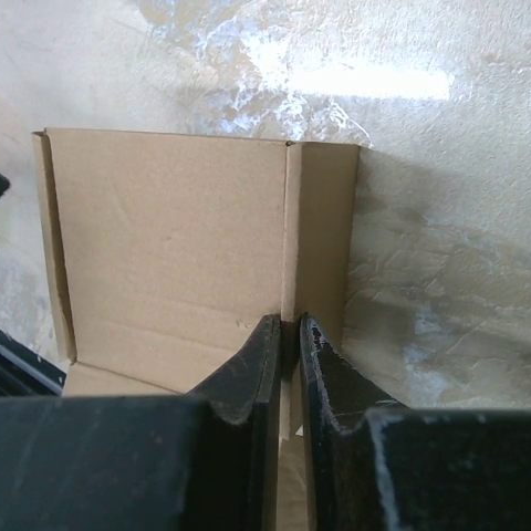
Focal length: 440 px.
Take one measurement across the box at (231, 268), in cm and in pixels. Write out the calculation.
Actual size ~ 12.4 cm
Endpoints: (47, 261), (346, 273)
Size in pixels = sqrt((346 - 47)**2 + (273 - 261)**2) = 299 px
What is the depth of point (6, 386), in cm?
42.2
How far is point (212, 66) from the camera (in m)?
0.209
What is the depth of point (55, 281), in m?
0.179
